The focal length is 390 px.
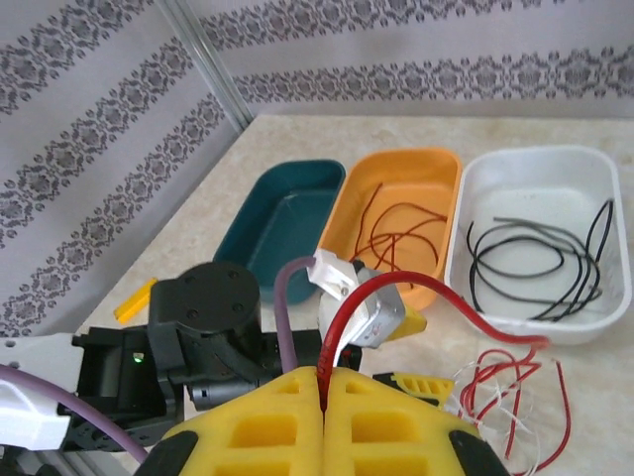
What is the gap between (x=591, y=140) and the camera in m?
0.539

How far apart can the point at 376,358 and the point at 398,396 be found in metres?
0.402

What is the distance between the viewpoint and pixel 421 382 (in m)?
0.290

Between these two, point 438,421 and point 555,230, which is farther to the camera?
point 555,230

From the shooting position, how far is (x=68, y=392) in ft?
0.785

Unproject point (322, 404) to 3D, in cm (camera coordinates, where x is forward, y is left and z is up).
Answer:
(7.4, -0.1, -3.1)

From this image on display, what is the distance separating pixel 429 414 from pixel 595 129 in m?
0.636

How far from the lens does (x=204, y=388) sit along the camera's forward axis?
10.70 inches

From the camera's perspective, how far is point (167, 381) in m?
0.254

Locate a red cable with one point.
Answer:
(439, 289)

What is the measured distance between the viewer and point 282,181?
67.7cm

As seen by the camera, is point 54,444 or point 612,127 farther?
point 612,127

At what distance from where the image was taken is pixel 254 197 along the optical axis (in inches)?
25.42

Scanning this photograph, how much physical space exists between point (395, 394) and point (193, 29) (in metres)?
0.907

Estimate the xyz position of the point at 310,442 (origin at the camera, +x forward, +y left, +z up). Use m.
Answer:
(0.060, 0.001, -0.031)

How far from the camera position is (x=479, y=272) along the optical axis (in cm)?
46.6

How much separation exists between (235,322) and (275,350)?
6.6cm

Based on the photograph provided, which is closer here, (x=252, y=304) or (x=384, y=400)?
(x=384, y=400)
